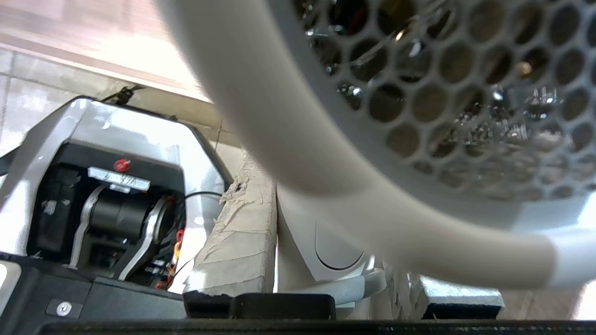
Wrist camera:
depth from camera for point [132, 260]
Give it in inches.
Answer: 28.1 in
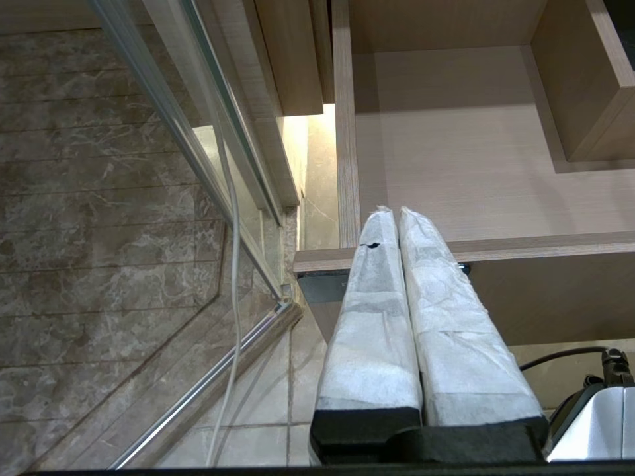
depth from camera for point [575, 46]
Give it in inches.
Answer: 16.8 in
